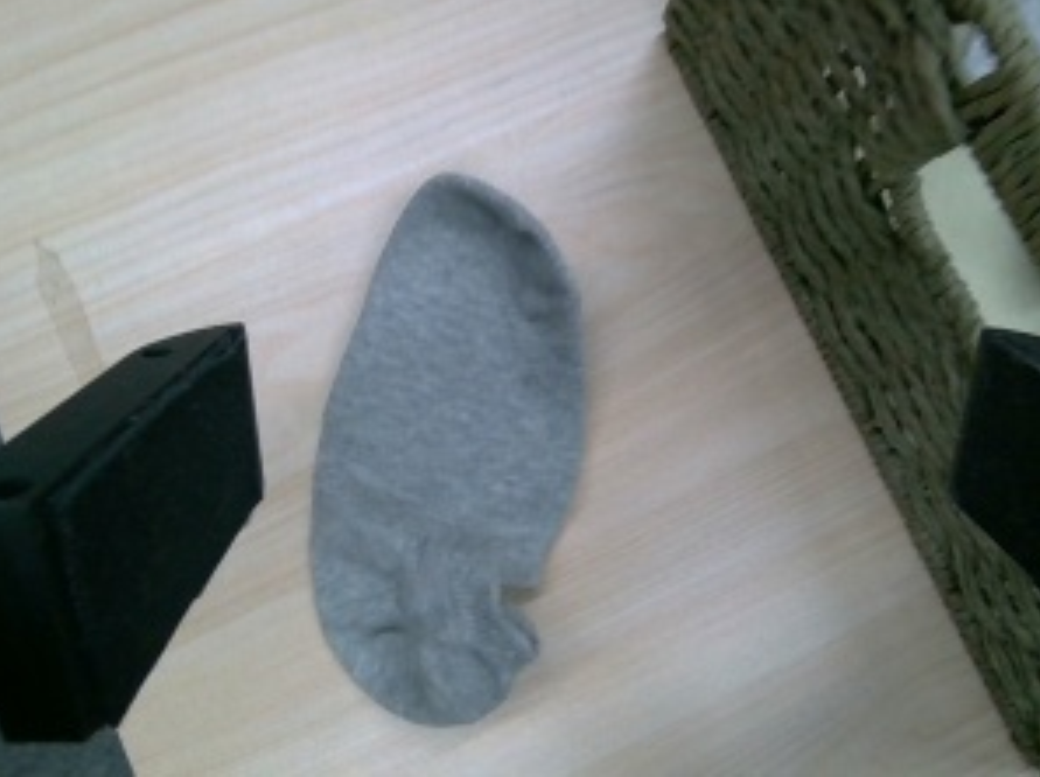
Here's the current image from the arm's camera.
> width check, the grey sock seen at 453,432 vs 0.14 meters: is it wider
No
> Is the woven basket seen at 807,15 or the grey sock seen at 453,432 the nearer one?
woven basket
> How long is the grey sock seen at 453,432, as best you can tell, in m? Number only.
0.148
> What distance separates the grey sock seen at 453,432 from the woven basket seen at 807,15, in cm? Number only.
14.5
